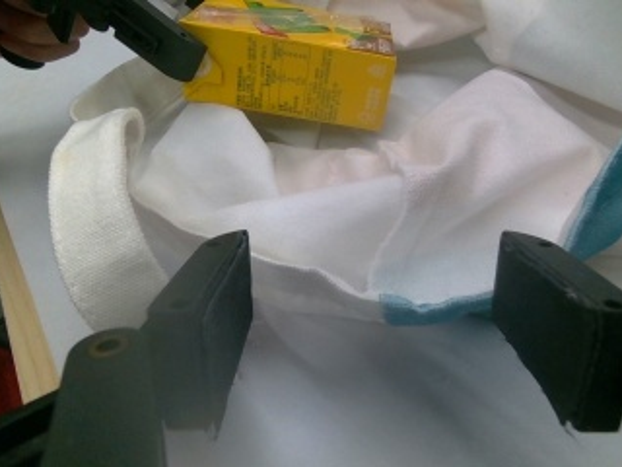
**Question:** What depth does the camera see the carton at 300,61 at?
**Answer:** 20.7 cm

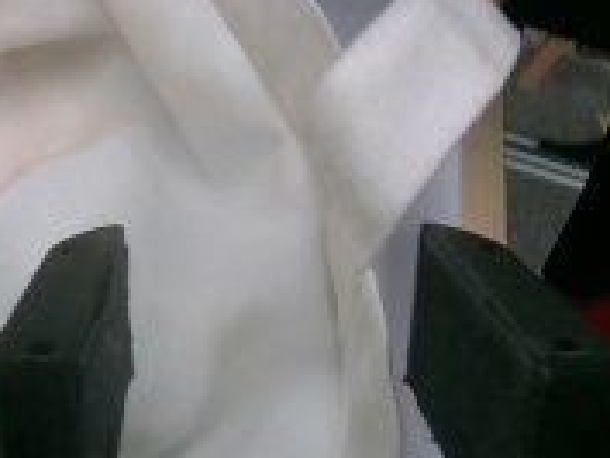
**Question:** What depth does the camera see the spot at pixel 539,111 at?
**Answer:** 144.5 cm

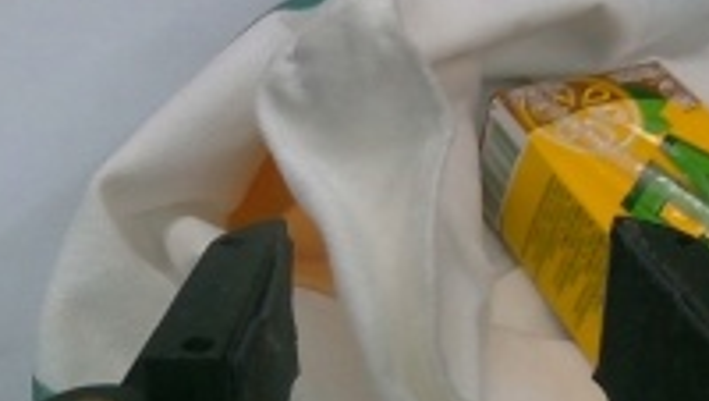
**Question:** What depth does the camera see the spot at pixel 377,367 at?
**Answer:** 12.8 cm

